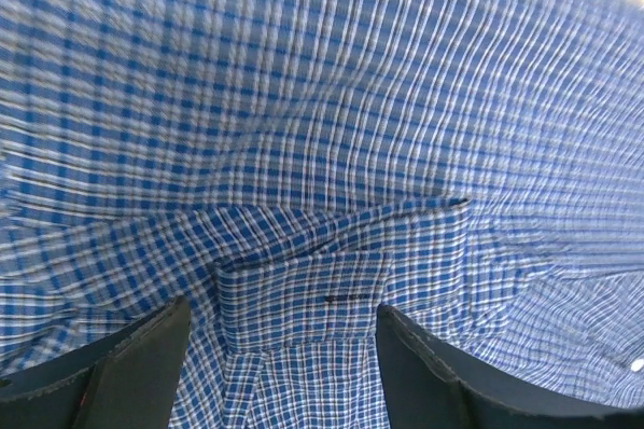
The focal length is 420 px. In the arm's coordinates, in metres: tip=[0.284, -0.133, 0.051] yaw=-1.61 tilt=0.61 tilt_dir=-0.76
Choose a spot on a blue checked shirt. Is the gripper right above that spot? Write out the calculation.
Blue checked shirt: at (295, 166)
Going straight down, the gripper lands at: (258, 281)
Gap right in the picture ~ 0.018 m
Gap up in the picture ~ 0.043 m
Picture right, in the arm's axes = (cos(yaw), sin(yaw)) = (cos(-1.61), sin(-1.61)) = (-0.039, -0.999)
Picture up, in the arm's axes = (-sin(yaw), cos(yaw)) = (0.999, -0.039)
Move = gap right * picture right + gap up * picture up = 0.018 * (-0.039, -0.999) + 0.043 * (0.999, -0.039) = (0.042, -0.020) m
New position = tip + move = (0.284, -0.133) + (0.042, -0.020) = (0.326, -0.153) m
Distance to move = sqrt(0.042**2 + (-0.020)**2) = 0.047 m
Lined up (within 0.02 m)? 0.047 >= 0.02, so no
